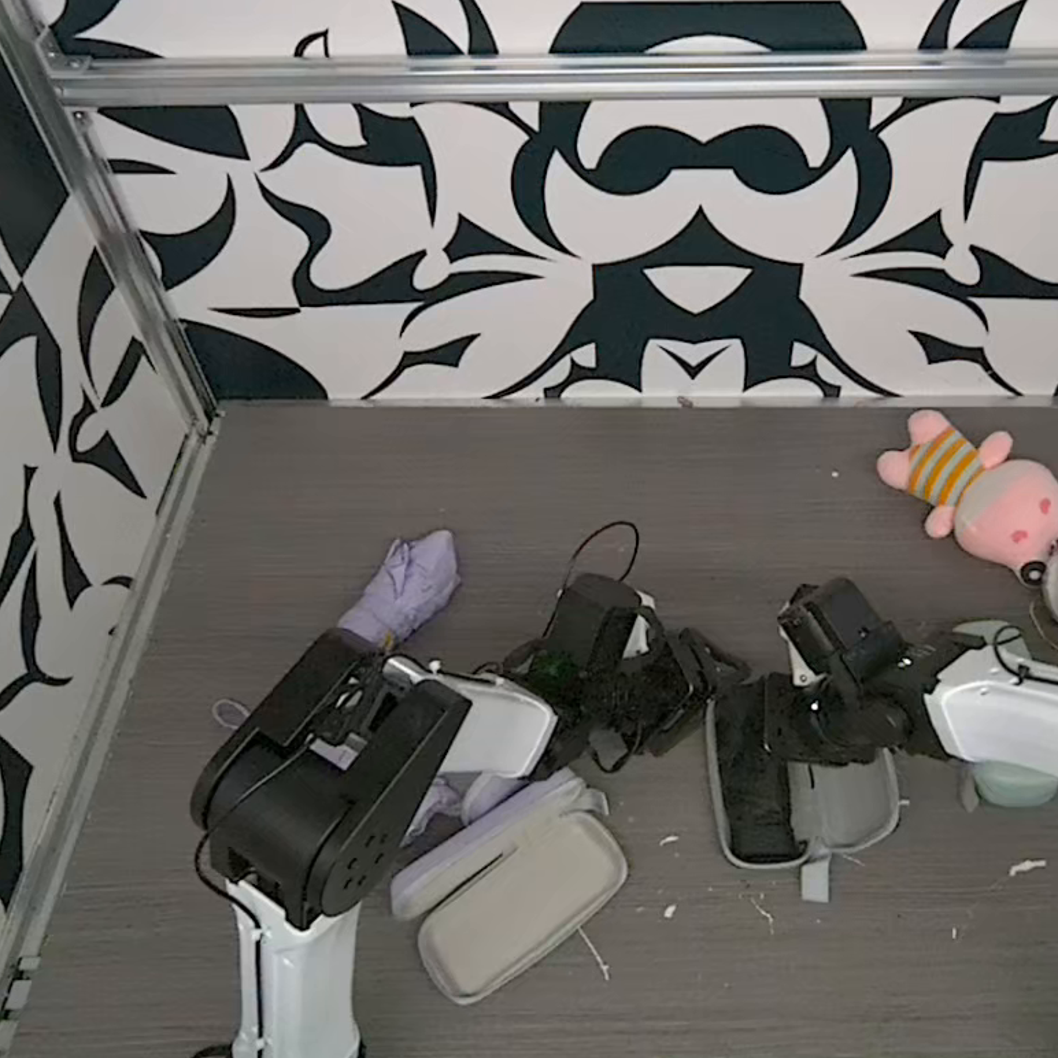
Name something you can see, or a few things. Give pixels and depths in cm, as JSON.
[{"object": "pink plush pig toy", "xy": [1014, 514], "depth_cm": 104.8}, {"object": "lavender open umbrella case", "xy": [546, 888], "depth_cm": 85.8}]
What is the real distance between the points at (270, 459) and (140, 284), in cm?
23.1
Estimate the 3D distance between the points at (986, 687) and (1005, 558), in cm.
45.7
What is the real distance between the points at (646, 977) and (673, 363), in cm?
68.5
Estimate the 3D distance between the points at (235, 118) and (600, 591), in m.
0.599
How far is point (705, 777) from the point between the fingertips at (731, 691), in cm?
8.3
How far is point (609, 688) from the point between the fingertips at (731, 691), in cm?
16.4
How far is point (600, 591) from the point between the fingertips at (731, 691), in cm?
21.4
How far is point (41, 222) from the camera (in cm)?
98.6
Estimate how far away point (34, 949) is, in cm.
86.4
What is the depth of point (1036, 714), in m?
0.589
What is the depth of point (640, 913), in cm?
86.1
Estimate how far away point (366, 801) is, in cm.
51.2
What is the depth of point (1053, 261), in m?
1.137
